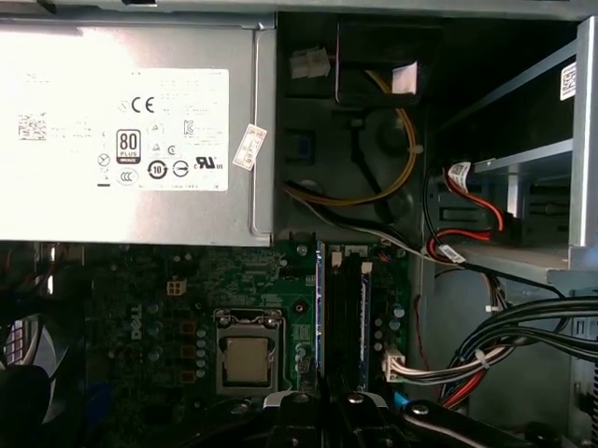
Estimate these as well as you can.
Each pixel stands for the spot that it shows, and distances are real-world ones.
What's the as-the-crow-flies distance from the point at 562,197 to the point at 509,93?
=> 14.4 centimetres.
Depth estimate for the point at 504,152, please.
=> 18.4 centimetres.
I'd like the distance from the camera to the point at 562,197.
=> 27.6 centimetres.
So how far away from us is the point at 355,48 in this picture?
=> 13.0 centimetres.
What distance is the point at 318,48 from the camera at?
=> 19.2 centimetres.
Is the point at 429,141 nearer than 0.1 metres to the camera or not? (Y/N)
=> N.
